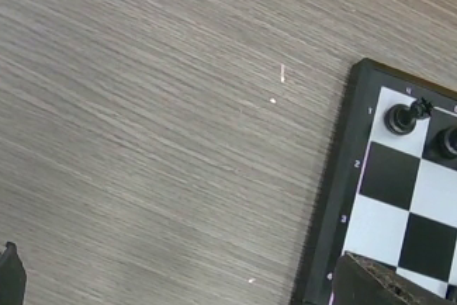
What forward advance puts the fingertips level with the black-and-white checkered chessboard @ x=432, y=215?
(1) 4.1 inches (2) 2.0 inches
1
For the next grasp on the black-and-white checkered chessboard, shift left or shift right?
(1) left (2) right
2
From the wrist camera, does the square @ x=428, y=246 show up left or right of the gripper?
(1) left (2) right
2
